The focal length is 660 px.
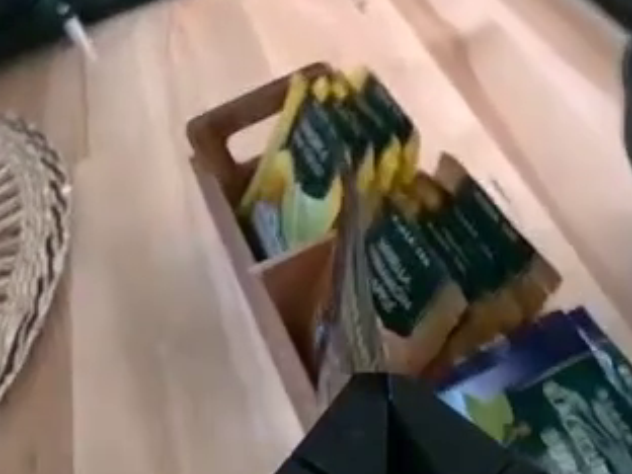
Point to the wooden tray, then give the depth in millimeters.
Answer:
(246, 256), 252 millimeters

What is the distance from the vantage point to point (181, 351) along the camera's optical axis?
0.948 ft

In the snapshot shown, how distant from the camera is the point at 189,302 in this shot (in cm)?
30.8

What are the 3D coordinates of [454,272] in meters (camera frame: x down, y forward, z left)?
(0.011, 0.200, -0.042)

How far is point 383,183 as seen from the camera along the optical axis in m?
0.235

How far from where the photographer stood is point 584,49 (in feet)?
1.188

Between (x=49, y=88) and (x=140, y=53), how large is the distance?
7.0 cm

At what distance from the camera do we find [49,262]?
342mm

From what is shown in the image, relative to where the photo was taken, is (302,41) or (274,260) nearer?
(274,260)

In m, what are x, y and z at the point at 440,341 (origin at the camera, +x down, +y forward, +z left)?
(0.031, 0.194, -0.037)

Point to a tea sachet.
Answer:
(355, 296)

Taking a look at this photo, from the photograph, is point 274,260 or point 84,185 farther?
point 84,185

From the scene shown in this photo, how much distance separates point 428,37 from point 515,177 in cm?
13.8

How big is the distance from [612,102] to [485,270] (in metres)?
0.179

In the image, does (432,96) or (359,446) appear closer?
(359,446)

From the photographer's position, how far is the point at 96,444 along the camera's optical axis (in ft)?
0.875

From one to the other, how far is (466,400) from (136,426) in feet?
0.512

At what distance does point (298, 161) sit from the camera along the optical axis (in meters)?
0.266

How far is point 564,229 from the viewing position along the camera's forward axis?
28.2cm
